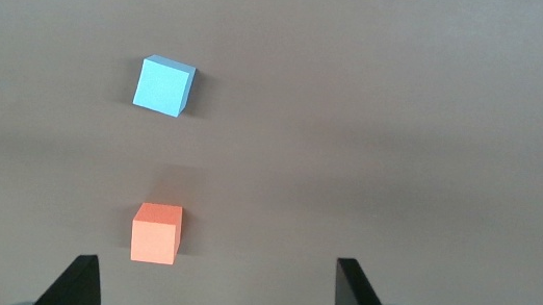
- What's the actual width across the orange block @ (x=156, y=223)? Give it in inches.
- 2.5 in
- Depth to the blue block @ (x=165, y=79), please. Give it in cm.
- 50.2 cm
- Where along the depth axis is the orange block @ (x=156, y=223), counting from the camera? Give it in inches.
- 21.9 in
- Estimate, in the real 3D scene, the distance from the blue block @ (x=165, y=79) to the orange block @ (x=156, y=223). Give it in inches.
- 8.0 in
